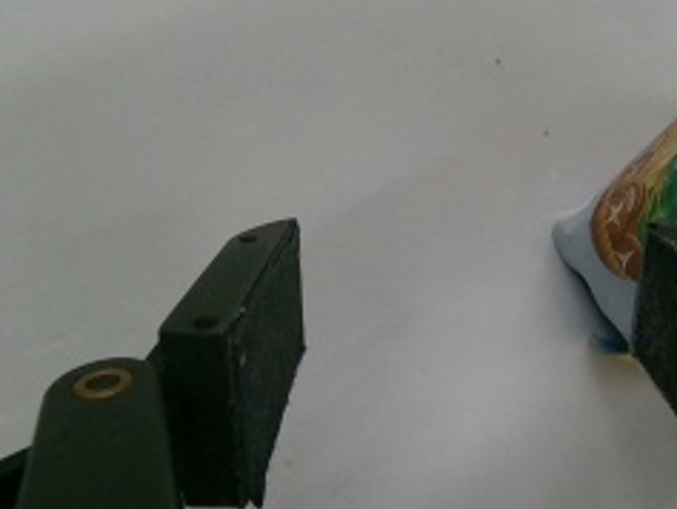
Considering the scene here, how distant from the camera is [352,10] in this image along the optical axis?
0.199 meters

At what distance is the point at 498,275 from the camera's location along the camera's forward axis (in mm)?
171

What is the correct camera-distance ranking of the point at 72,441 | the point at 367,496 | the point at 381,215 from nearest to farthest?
the point at 72,441 < the point at 367,496 < the point at 381,215

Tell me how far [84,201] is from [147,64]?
0.045 metres

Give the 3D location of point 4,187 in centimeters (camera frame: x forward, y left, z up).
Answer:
(16.1, 8.1, 1.6)

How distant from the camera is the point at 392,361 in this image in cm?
15.7

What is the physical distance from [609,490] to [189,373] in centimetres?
12.5

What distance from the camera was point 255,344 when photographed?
82 mm

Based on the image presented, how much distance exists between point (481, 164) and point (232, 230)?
76mm

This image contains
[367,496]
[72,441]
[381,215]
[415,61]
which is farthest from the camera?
[415,61]

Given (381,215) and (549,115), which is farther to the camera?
(549,115)

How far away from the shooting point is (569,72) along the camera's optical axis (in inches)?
8.01

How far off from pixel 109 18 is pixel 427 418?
14.1cm

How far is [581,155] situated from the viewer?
19.1cm

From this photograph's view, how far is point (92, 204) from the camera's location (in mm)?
162

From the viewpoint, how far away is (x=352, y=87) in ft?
0.615

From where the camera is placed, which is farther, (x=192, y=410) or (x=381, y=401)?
(x=381, y=401)

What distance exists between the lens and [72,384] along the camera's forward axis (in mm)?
74

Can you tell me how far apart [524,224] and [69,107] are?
0.422 ft

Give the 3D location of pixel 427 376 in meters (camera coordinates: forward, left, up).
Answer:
(0.157, -0.023, -0.031)

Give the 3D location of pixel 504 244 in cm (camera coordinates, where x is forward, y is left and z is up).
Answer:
(17.5, -4.8, 0.3)

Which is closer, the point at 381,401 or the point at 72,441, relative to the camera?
the point at 72,441

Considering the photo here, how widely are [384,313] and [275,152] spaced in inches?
2.12
